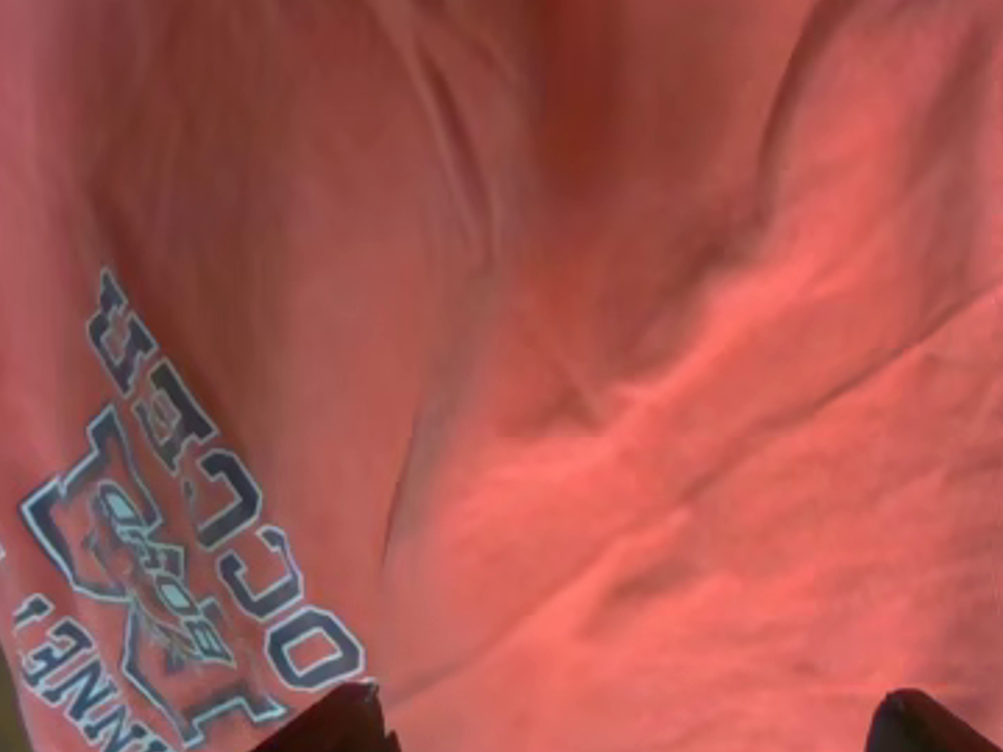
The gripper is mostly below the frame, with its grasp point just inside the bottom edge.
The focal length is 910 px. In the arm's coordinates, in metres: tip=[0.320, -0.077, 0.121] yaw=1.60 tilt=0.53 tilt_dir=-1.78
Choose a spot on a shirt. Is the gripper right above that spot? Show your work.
Shirt: pixel (497, 307)
Where the gripper would land: (920, 405)
Error right in the image ≈ -0.119 m
Error up in the image ≈ 0.009 m
Image right, in the arm's axes = (cos(yaw), sin(yaw)) = (cos(1.60), sin(1.60)) = (-0.029, 1.000)
Image up, in the arm's axes = (-sin(yaw), cos(yaw)) = (-1.000, -0.029)
Move = error right × image right + error up × image up = -0.119 × (-0.029, 1.000) + 0.009 × (-1.000, -0.029) = (-0.006, -0.119) m
New position = tip + move = (0.320, -0.077) + (-0.006, -0.119) = (0.314, -0.196) m
Distance to move = √((-0.006)² + (-0.119)²) = 0.119 m
Lined up (within 0.02 m)? 0.119 ≥ 0.02, so no
